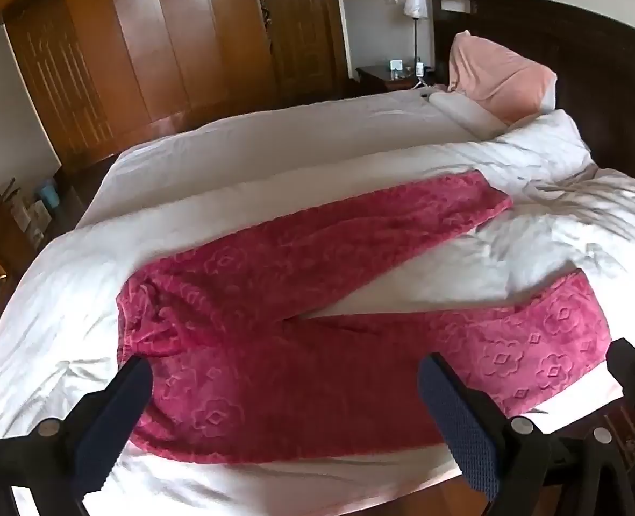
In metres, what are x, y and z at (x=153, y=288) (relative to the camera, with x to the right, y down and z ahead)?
(-0.352, 0.066, 0.650)

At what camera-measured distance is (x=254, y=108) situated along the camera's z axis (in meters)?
2.847

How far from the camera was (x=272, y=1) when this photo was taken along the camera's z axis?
2.700m

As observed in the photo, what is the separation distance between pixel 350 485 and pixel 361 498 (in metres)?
0.037

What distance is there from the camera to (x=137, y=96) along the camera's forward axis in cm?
243.2

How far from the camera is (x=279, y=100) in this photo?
287.3cm

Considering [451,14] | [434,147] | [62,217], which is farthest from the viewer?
[62,217]

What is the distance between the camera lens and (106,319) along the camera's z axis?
63.2cm

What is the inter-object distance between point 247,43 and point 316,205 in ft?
7.932

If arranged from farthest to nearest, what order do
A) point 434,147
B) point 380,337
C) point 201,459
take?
point 434,147 → point 380,337 → point 201,459

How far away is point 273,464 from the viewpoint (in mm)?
427

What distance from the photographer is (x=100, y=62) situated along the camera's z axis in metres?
2.082

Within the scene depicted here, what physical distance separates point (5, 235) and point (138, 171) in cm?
136.1

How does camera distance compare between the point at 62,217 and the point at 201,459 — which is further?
the point at 62,217

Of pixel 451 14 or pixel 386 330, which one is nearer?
pixel 386 330

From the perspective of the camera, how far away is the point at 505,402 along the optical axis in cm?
44.9

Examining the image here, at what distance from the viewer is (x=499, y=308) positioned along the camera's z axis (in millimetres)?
573

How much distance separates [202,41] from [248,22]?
425 millimetres

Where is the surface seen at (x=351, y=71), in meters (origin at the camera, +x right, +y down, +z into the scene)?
(0.431, -2.112, 3.326)

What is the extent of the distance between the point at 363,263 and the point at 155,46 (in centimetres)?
279.3

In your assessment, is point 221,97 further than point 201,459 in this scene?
Yes

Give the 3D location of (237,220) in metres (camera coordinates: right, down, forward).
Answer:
(-0.196, -0.094, 0.801)

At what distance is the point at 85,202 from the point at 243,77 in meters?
1.892
